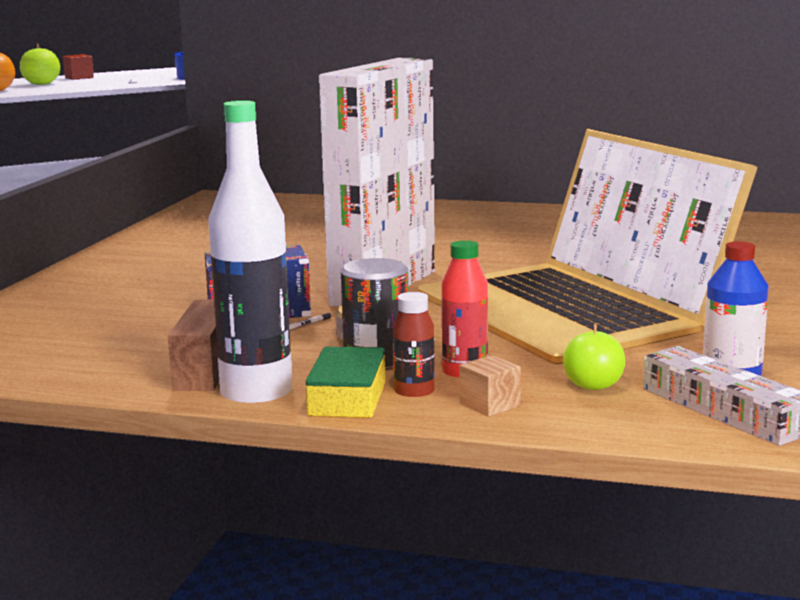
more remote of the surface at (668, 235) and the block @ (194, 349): the surface at (668, 235)
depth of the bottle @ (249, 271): 1.19 m
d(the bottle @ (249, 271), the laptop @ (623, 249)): 0.56 m
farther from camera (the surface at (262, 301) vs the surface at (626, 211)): the surface at (626, 211)
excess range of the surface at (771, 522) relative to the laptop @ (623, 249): 0.60 m
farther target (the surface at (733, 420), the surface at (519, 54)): the surface at (519, 54)
